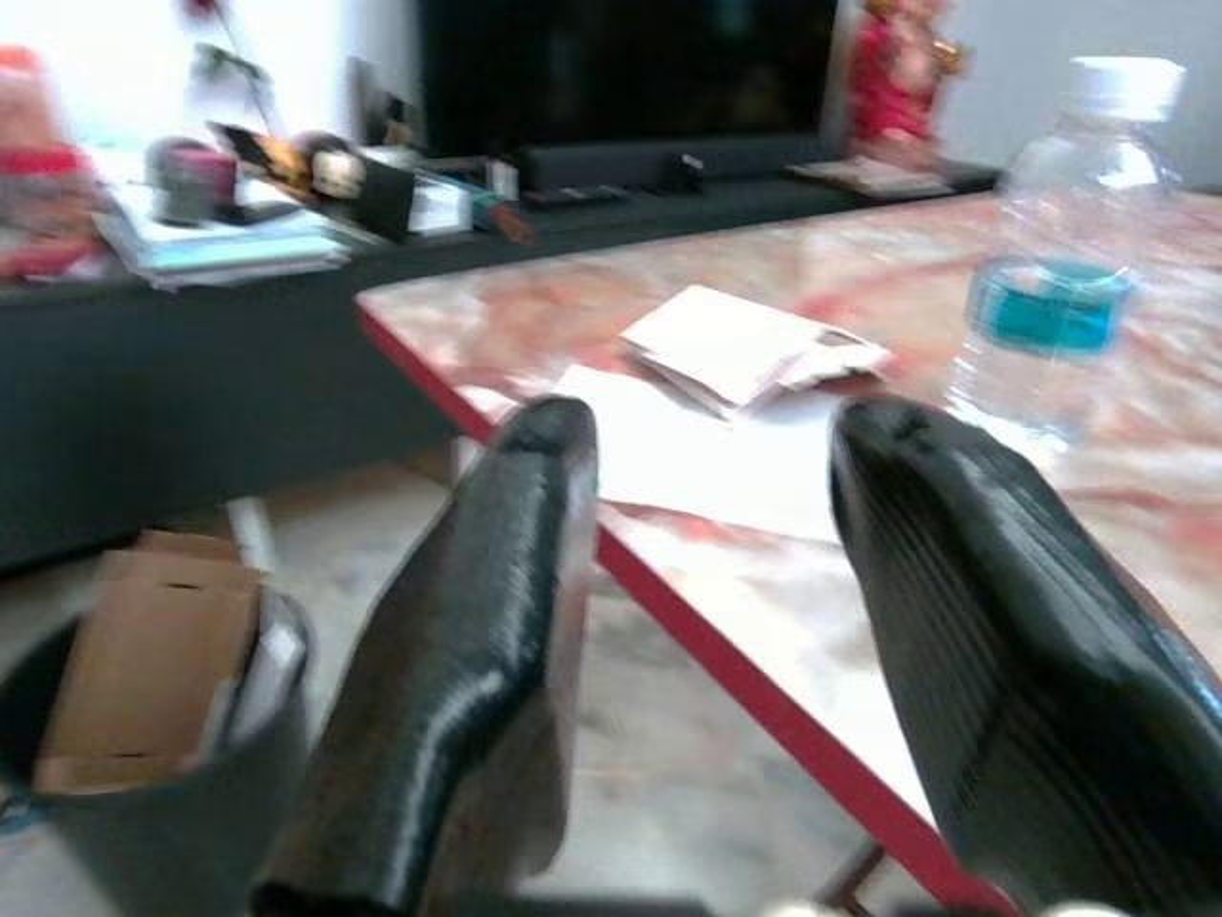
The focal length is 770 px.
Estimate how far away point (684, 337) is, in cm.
36.1
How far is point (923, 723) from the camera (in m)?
0.08
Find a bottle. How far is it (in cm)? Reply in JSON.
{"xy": [1083, 191], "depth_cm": 26.7}
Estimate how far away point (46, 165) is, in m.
0.98
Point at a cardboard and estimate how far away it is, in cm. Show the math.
Location: (159, 658)
Opposite edges: (72, 647), (230, 699)
Apparent size = sqrt((230 - 72)**2 + (699 - 647)**2) = 166 px
Physical size ~ 17.0 cm
Depth = focal length * physical size / apparent size = 770 * 17.0 / 166 = 78.9 cm
